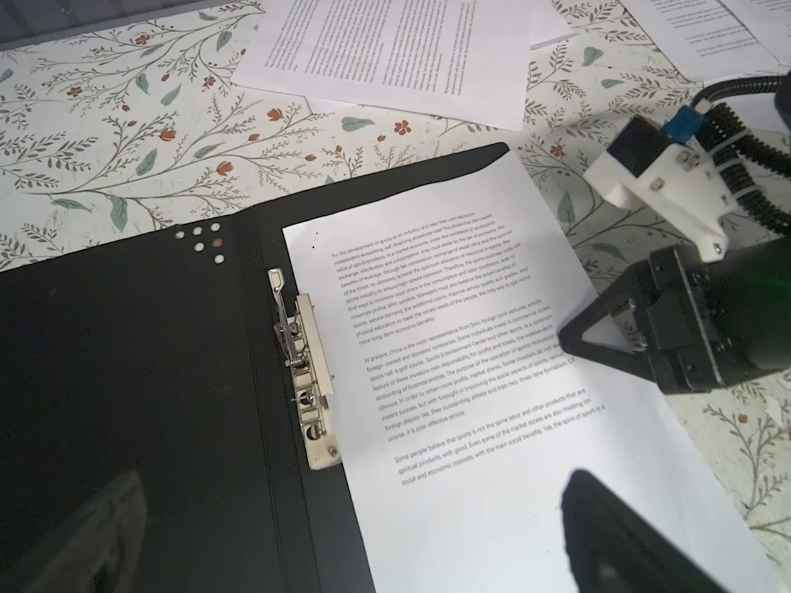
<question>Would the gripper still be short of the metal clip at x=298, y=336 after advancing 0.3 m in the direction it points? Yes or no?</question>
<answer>no</answer>
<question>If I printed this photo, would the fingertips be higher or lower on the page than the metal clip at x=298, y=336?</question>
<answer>lower</answer>
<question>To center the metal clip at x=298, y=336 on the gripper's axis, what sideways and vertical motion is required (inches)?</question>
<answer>left 1.4 in, down 3.9 in</answer>
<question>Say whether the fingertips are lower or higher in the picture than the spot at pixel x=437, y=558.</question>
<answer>higher</answer>
